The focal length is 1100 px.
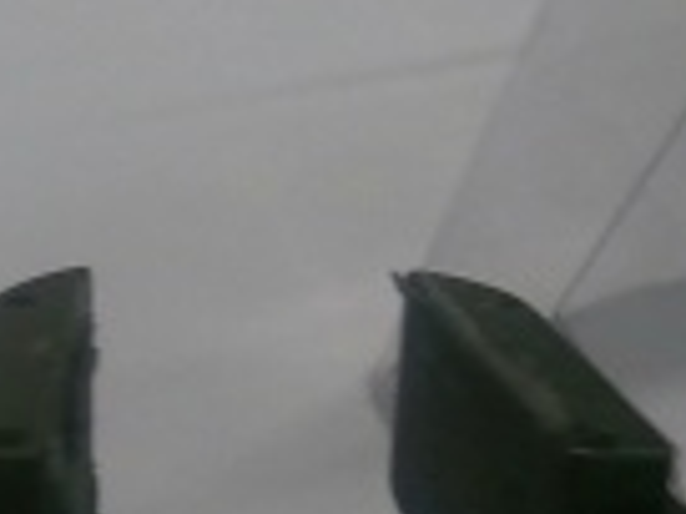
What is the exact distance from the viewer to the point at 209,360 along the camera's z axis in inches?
7.67

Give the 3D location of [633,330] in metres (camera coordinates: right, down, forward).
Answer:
(0.036, 0.010, 0.150)

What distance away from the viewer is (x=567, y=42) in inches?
5.60

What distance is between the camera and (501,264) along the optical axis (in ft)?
0.542

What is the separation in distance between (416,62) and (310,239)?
0.211 feet

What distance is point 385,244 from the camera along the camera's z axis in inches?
8.83

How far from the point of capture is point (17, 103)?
0.226 meters

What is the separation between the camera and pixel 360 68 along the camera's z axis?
0.259 meters

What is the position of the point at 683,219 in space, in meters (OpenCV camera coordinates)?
(0.040, -0.004, 0.142)

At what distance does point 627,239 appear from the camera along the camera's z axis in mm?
146

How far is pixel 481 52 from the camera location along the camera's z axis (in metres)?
0.273

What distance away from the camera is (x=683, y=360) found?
149 mm

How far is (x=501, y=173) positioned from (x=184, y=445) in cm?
6.8

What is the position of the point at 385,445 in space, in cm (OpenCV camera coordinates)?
(0.7, 3.3, 19.2)
